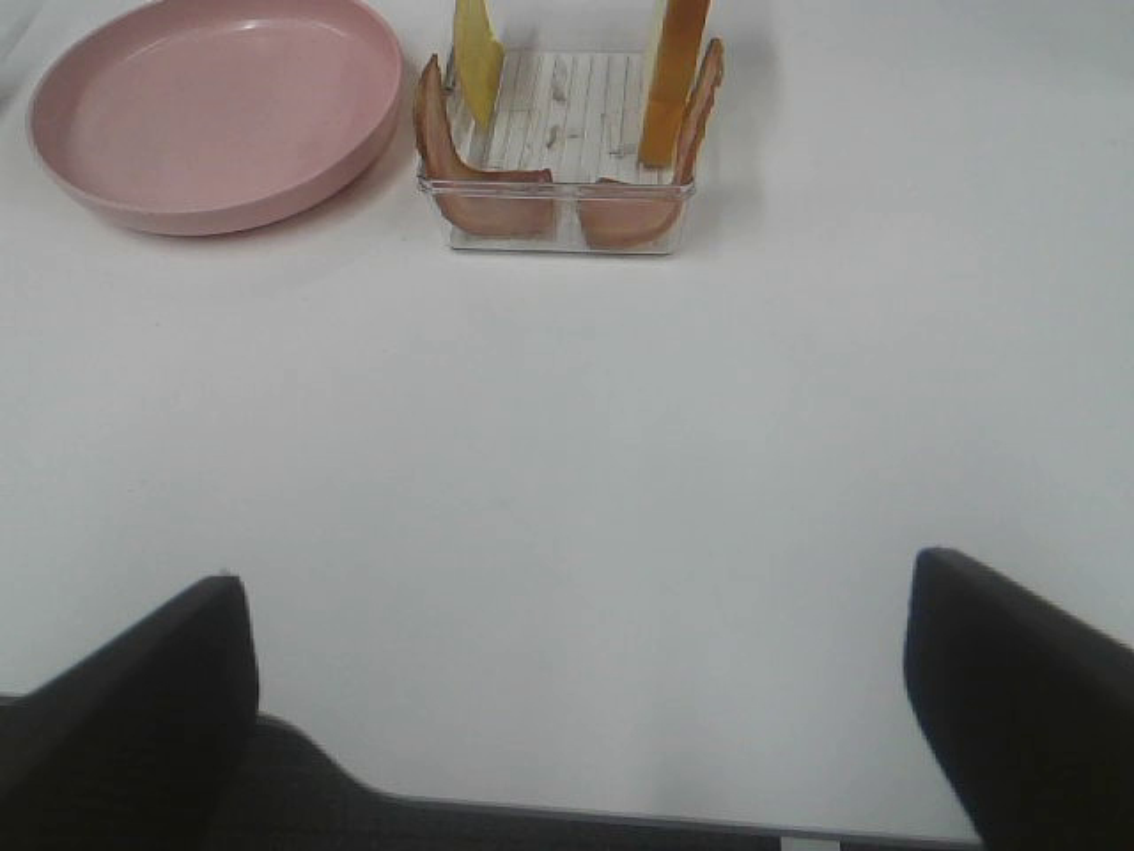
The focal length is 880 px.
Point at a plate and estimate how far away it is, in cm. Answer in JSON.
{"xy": [199, 116], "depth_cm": 51.2}
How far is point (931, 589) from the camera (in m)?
0.112
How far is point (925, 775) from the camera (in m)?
0.302
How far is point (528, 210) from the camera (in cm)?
41.8
